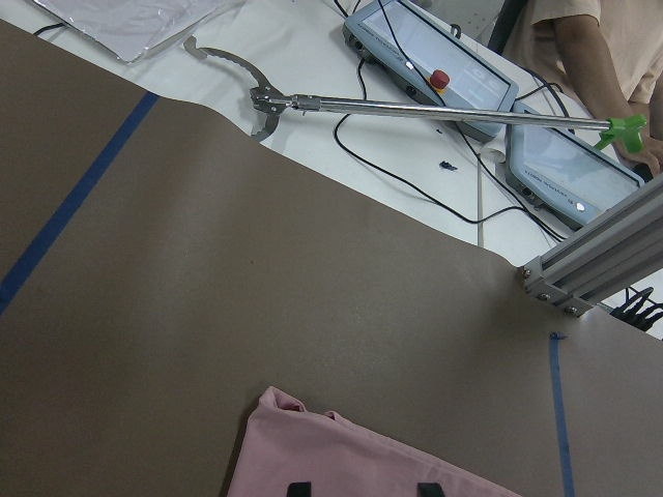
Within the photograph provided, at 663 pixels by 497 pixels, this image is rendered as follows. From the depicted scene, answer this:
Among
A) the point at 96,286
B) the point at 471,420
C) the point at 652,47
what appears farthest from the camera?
the point at 652,47

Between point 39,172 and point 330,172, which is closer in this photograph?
point 39,172

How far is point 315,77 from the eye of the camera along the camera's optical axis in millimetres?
684

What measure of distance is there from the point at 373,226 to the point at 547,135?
568mm

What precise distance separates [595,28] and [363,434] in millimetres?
1149

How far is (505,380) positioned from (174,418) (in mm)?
255

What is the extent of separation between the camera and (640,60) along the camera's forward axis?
47.94 inches

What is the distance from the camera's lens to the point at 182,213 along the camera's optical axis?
339 mm

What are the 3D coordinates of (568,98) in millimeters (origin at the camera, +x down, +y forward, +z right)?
(-338, 1065, 523)

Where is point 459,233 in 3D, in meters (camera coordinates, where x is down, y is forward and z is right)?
(-0.024, 0.639, 0.169)

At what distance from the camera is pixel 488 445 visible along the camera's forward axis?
345mm

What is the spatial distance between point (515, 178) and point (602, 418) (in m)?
0.41

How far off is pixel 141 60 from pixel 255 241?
1.083 feet

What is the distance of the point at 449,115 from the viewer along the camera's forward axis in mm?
693

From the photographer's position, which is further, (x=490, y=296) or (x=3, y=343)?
(x=490, y=296)

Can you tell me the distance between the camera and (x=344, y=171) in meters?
0.61

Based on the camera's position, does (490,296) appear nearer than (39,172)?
No

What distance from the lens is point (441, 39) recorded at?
0.86 meters

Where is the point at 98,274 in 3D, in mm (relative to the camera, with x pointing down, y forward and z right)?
(14, 291, -141)

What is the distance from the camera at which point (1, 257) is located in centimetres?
27.2

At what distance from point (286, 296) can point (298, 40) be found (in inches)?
20.10

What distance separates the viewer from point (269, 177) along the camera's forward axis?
0.39m

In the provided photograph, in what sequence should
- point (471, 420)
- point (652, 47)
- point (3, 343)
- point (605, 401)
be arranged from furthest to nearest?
1. point (652, 47)
2. point (605, 401)
3. point (471, 420)
4. point (3, 343)
